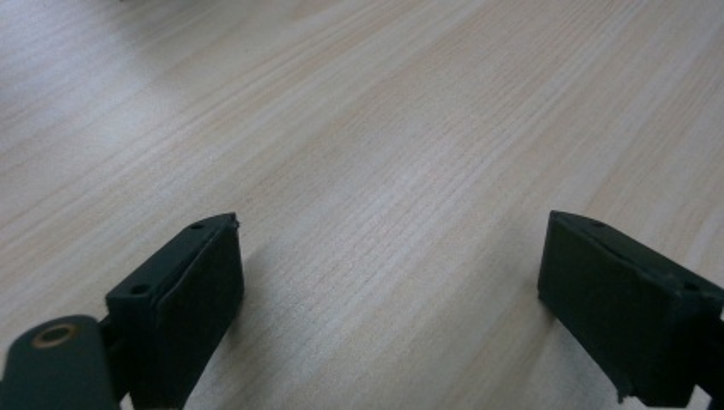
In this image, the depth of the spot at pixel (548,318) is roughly 101 mm.
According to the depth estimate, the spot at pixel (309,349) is 96 mm from the camera.
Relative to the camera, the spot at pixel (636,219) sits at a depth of 117 mm.
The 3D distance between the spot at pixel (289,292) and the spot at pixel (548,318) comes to 72 mm.
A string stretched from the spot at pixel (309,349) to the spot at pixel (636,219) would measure 108 mm.
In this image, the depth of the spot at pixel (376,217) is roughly 116 mm.
